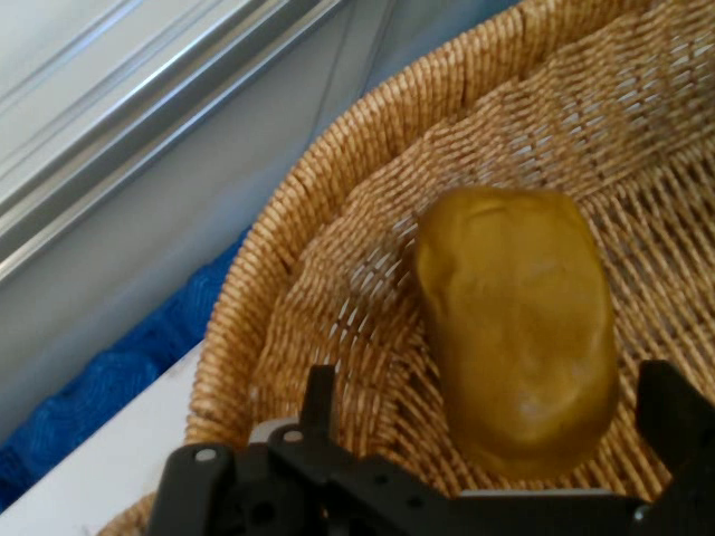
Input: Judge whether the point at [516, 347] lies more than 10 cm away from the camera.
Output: Yep
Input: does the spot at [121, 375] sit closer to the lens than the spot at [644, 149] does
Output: Nope
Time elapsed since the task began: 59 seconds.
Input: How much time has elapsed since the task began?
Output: A total of 59 seconds has elapsed since the task began.
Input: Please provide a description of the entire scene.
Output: A woven wicker basket holds a glossy, mustard-coloured object with a rounded, blocky shape. The black fingers of a gripper extend into view along the bottom of the image. Beyond the basket are a white surface, a crumpled-looking blue material and a pale structure with metallic rails.
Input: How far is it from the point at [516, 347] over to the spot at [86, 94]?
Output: Around 25.3 cm.
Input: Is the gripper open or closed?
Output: It is open.
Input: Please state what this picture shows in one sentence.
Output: The picture shows a smooth, golden-brown, rounded object in a woven wicker basket, with the dark jaws of a gripper at the lower edge.
